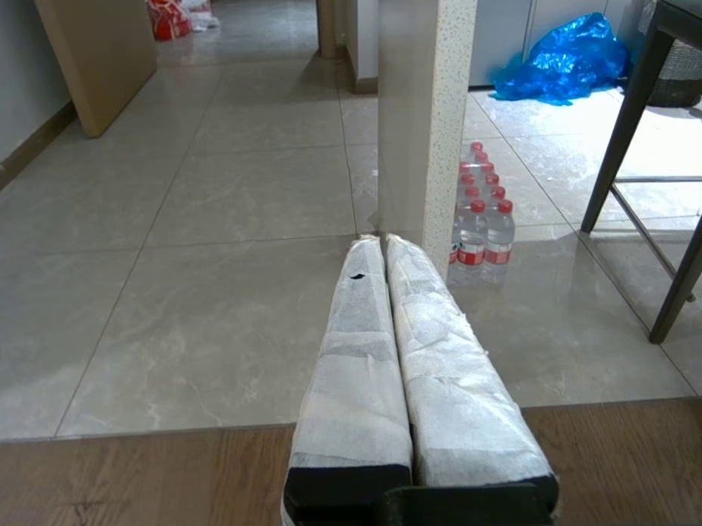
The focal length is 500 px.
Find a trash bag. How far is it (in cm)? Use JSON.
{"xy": [577, 62], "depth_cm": 216.0}
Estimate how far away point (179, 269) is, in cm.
131.6
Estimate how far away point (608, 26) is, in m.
2.144
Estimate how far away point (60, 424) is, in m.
0.943
